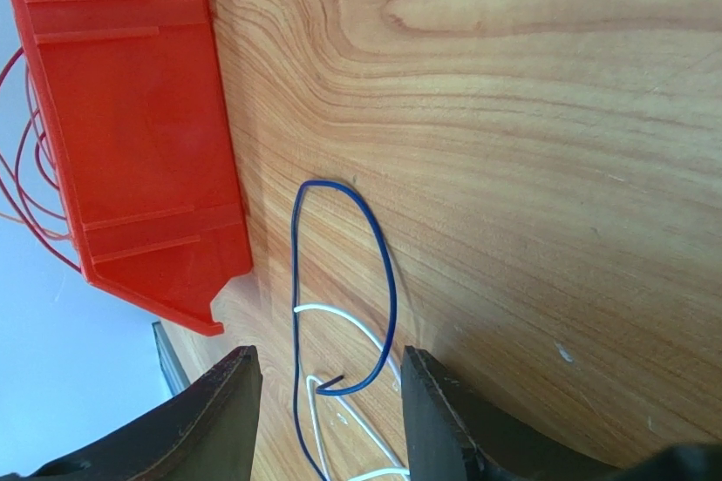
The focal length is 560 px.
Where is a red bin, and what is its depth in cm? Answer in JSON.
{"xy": [132, 138], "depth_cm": 24.8}
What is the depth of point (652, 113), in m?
0.081
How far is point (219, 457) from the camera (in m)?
0.096
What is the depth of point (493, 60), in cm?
10.7
